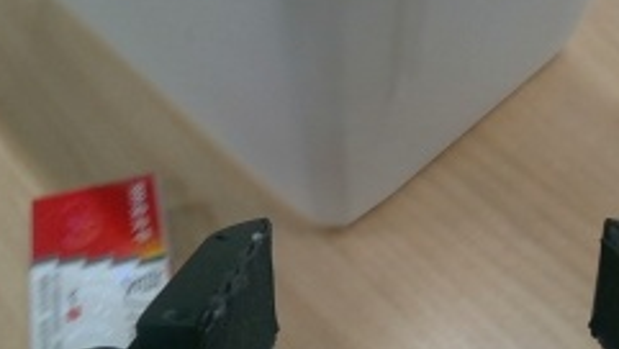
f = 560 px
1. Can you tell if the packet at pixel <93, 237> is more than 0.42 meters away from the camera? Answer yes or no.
No
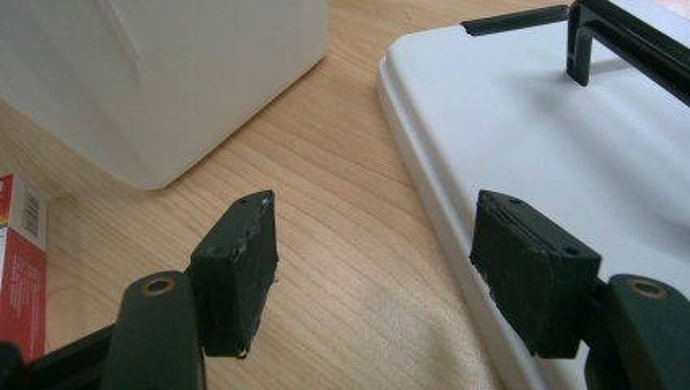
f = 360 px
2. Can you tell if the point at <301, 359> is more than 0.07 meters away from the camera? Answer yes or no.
Yes
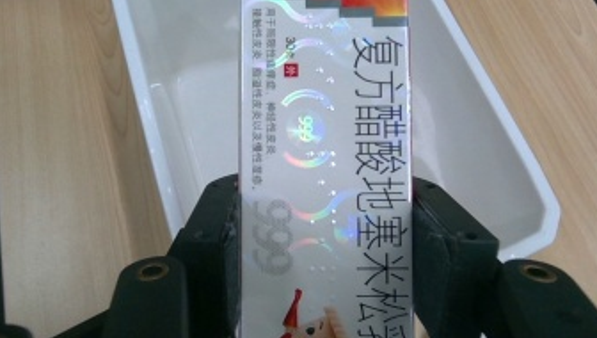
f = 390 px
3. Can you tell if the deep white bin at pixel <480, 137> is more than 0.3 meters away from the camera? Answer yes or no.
No
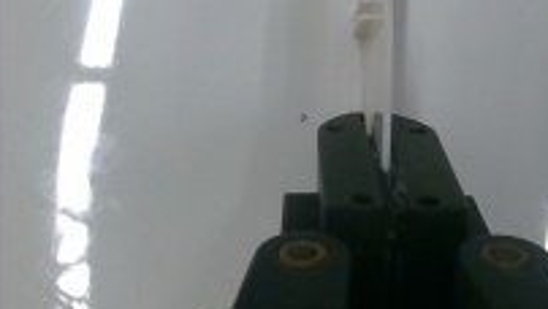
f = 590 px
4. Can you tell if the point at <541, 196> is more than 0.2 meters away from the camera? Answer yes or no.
No
